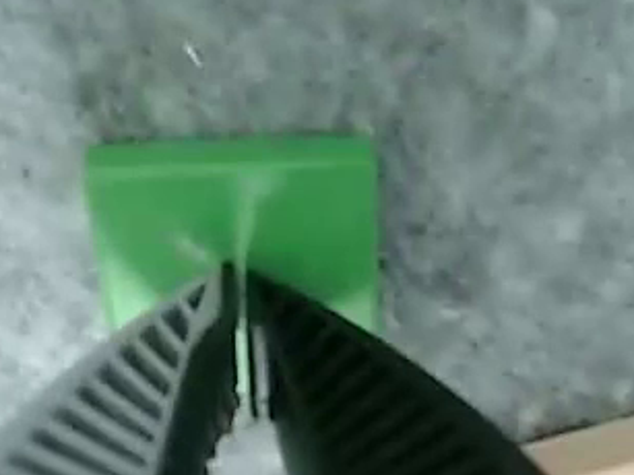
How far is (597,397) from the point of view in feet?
0.414

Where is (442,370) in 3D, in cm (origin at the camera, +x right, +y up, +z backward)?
(1.7, -1.8, -12.4)

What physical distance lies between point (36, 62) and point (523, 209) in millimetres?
59

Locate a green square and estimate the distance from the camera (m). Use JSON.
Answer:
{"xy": [230, 209], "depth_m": 0.111}

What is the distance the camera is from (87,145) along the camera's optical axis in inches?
4.24

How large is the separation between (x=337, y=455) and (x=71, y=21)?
0.053 metres

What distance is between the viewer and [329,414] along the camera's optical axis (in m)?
0.097

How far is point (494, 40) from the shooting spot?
0.101 m

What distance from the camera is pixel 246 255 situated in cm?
11.5

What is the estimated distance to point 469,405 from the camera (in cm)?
9.6

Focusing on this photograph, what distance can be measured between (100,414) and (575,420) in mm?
66

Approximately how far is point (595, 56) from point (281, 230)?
0.041 m

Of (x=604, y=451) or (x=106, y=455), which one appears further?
(x=604, y=451)

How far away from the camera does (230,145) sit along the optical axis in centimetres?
10.9

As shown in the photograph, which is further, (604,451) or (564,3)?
(604,451)

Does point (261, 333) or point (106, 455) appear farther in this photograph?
point (261, 333)

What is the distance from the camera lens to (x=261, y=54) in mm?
101

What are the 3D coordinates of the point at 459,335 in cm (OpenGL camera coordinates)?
(1.8, -1.3, -12.1)
